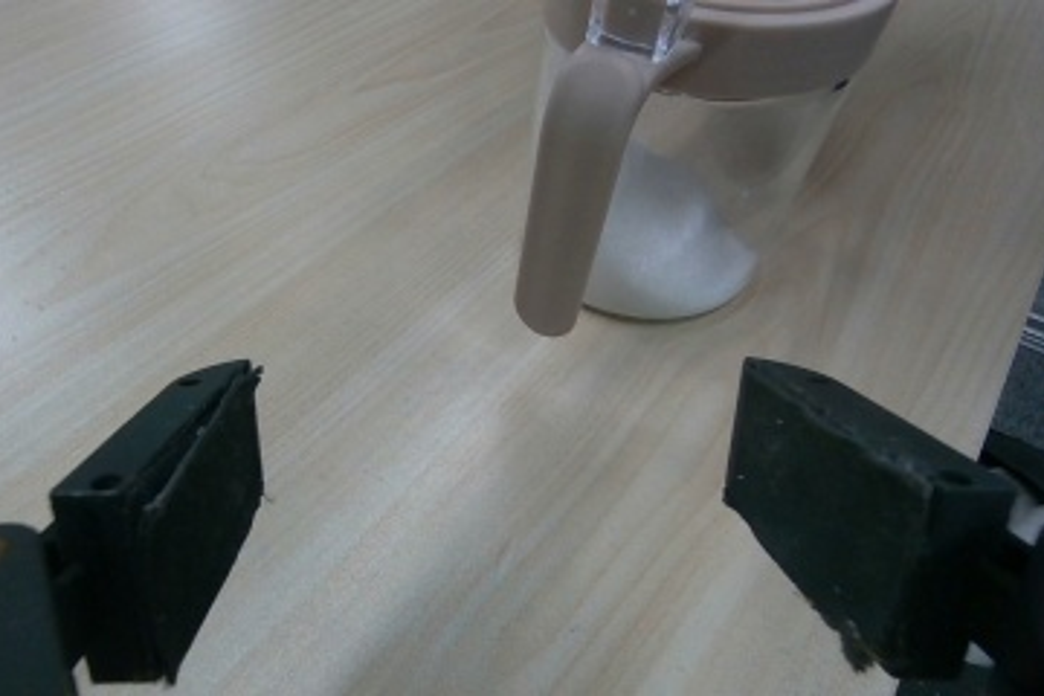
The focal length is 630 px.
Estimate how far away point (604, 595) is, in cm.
14.6
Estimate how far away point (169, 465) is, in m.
0.071
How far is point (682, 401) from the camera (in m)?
0.180
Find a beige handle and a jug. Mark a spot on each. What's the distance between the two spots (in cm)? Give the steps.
Beige handle: at (607, 79), depth ~ 12.1 cm
Jug: at (691, 88), depth ~ 13.5 cm
Offset in the image plane ~ 2.2 cm
Depth offset = 13.5 - 12.1 = 1.4 cm
Distance = sqrt(offset in the image plane**2 + depth offset**2) = sqrt(2.2**2 + 1.4**2) = 2.6 cm
